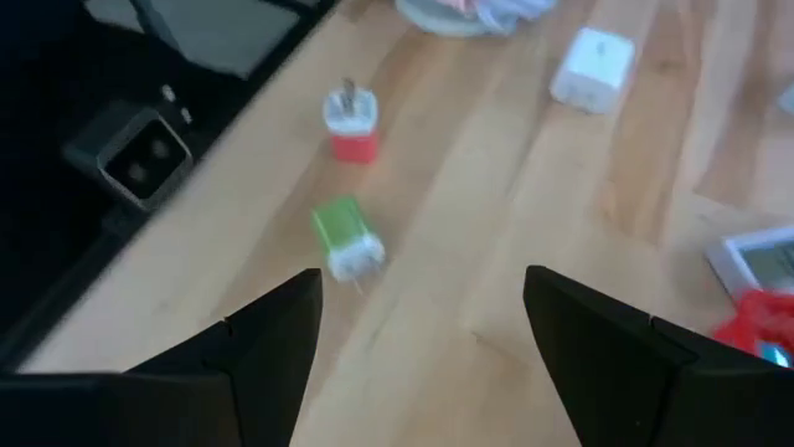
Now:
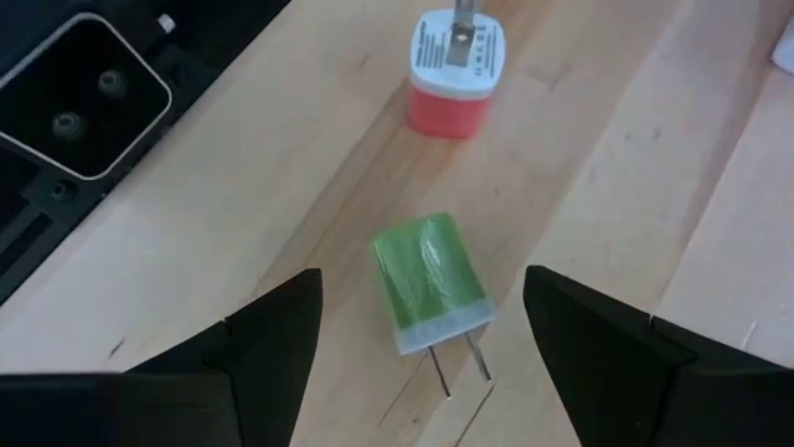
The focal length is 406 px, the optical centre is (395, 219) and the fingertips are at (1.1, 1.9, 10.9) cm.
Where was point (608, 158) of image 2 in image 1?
[456, 164]
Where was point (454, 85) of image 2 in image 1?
[351, 128]
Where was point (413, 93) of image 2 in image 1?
[331, 137]
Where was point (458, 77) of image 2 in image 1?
[353, 124]
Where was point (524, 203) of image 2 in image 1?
[407, 193]
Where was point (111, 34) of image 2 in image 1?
[162, 125]
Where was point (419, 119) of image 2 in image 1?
[338, 153]
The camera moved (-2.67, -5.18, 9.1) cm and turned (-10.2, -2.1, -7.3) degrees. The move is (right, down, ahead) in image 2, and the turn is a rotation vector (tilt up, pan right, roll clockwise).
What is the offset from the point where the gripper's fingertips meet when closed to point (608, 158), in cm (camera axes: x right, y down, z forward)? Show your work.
In image 1: (456, 164)
Lens distortion: small
Without the rotation = (456, 164) rotated by (10.2, 2.1, 7.3) degrees = (486, 97)
Shift in x = 486 - 608 = -122 px
Pixels from centre = 486 - 395 = 91 px
Depth = (focal length * move right - pixels from centre * move ahead) / shift = (406 * (-2.67) - 91 * 9.1) / (-122) = (-1084.02 - 828.1) / (-122) = -1912.12 / (-122) = 15.7 cm
Right of the camera = (x - centre x) * depth / focal length = (608 - 395) * 15.7 / 406 = 8.2 cm
Down from the camera = (y - centre y) * depth / focal length = (158 - 219) * 15.7 / 406 = -2.4 cm
Offset = (right, down, depth) - fingertips = (8.2, -2.4, 15.7) - (1.1, 1.9, 10.9) = (7.1, -4.3, 4.8) cm
If I closed now, would that point be between the fingertips? no
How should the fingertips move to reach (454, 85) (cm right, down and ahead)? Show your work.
In image 1: (351, 128)
Lens distortion: small
Without the rotation = (351, 128) rotated by (10.2, 2.1, 7.3) degrees = (381, 44)
Shift in x = 381 - 454 = -73 px
Pixels from centre = 381 - 395 = -14 px
Depth = (focal length * move right - pixels from centre * move ahead) / shift = (406 * (-2.67) - (-14) * 9.1) / (-73) = (-1084.02 - (-127.4)) / (-73) = -956.62 / (-73) = 13.1 cm
Right of the camera = (x - centre x) * depth / focal length = (454 - 395) * 13.1 / 406 = 1.9 cm
Down from the camera = (y - centre y) * depth / focal length = (85 - 219) * 13.1 / 406 = -4.3 cm
Offset = (right, down, depth) - fingertips = (1.9, -4.3, 13.1) - (1.1, 1.9, 10.9) = (0.8, -6.2, 2.2) cm
If I closed now, would that point be between the fingertips? no
